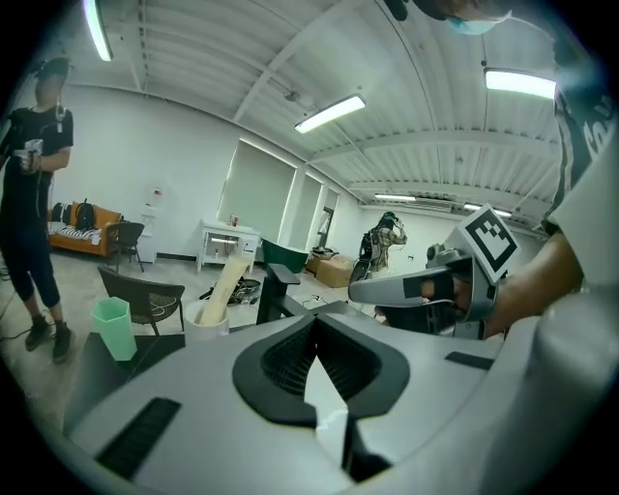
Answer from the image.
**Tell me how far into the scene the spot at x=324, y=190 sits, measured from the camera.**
4.32 metres.

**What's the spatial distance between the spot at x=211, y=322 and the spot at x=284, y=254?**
2.80 metres.

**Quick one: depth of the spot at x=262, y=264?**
3.31 metres.

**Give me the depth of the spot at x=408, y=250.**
4.43 metres.

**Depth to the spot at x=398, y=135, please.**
1.83 metres.

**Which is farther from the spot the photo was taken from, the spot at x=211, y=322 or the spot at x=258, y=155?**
The spot at x=258, y=155.

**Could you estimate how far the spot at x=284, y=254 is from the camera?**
2.97 metres.

